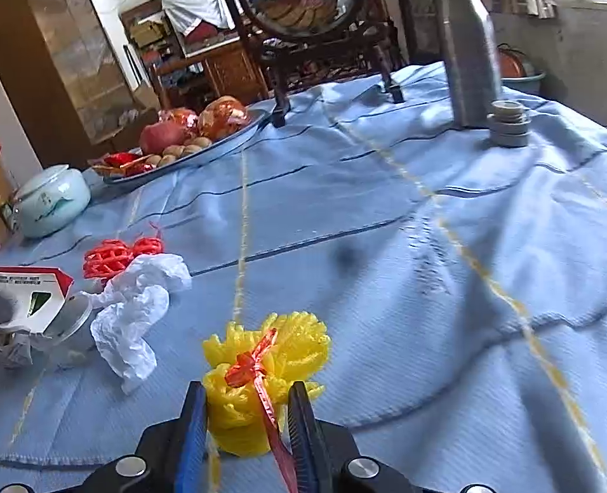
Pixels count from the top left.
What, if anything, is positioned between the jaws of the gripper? A yellow bundle with a red ribbon
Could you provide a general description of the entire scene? A surface covered with a wrinkled blue cloth bearing yellow and dark lines fills most of the view, with a gripper at the near edge. Various household items rest on the cloth, including a tray of fruit, a lidded pot and some crumpled tissue. Wooden furniture and assorted clutter are visible in the background.
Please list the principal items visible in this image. The view includes a yellow bundle tied with red ribbon, crumpled white tissue, a red netted item, a white lidded pot, a tray of fruit, a metallic cylindrical vessel and a stack of small lids on a blue cloth.
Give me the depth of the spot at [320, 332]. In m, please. 0.149 m
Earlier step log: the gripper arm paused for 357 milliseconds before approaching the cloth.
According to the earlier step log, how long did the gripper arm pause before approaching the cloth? The gripper arm paused for 357 milliseconds.
